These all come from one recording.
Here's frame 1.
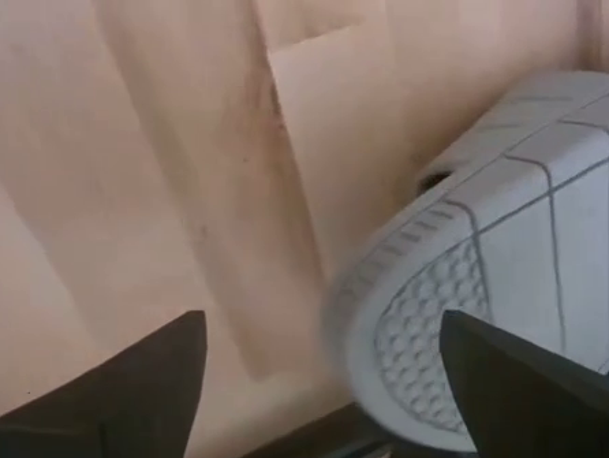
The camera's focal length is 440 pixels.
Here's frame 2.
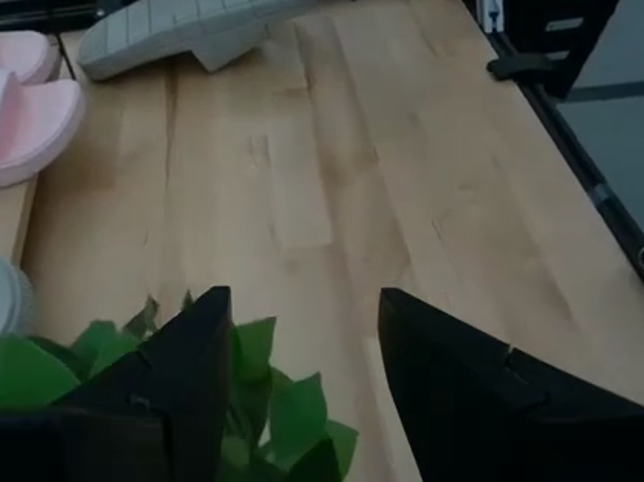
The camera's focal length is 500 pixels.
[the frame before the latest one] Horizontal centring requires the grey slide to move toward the left.
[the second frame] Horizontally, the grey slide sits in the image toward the left.
